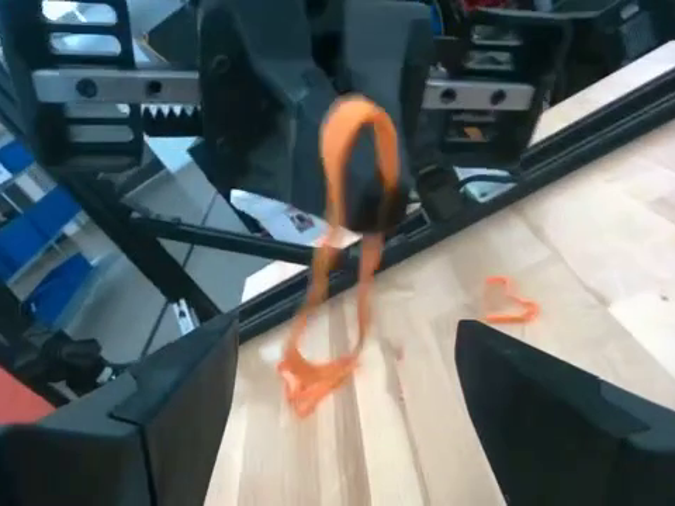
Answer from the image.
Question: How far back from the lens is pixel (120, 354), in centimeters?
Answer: Approx. 286.6 cm

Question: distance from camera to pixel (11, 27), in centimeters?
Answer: Approx. 13.0 cm

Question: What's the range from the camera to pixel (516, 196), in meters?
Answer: Approx. 0.570 m

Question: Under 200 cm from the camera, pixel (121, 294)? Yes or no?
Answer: No

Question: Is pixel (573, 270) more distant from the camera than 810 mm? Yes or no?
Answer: No

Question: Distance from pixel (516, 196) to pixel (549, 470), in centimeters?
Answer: Approx. 54.0 cm

